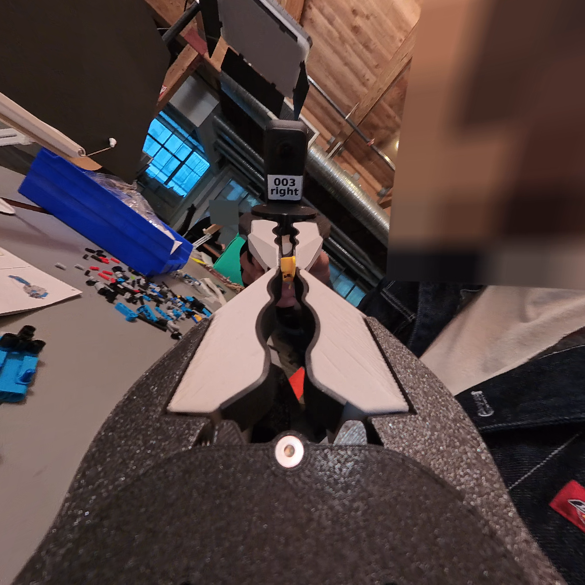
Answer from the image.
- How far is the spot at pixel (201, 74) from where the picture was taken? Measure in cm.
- It's roughly 455.6cm from the lens.
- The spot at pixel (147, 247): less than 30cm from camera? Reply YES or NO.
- NO
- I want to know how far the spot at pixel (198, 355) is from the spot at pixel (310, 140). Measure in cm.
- Looks like 396.2cm.
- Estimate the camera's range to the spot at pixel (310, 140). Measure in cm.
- 340.8cm or so.
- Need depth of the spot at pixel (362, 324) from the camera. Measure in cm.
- Approximately 9.2cm.
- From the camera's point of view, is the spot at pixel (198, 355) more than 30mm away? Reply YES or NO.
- YES
